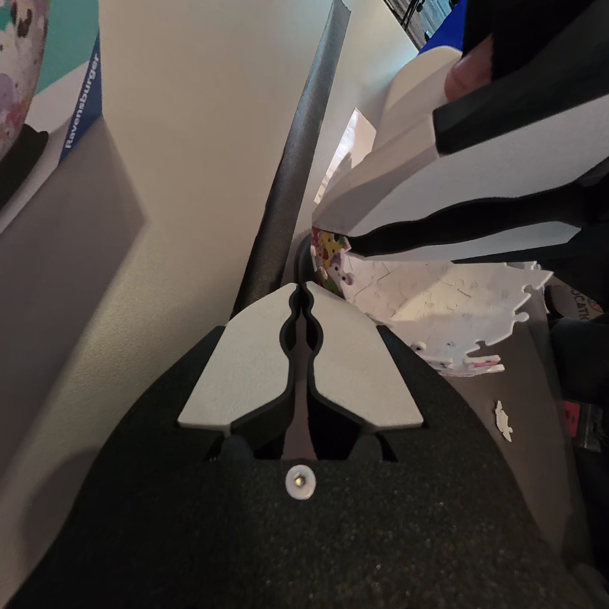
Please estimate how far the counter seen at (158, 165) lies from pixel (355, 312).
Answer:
12.4 cm
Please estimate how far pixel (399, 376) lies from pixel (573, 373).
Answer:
57.5 cm
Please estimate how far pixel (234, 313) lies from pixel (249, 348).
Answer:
5.4 cm
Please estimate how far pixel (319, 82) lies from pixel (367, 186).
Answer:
22.2 cm
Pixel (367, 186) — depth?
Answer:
8.3 cm
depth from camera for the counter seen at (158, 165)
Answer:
13.0 cm
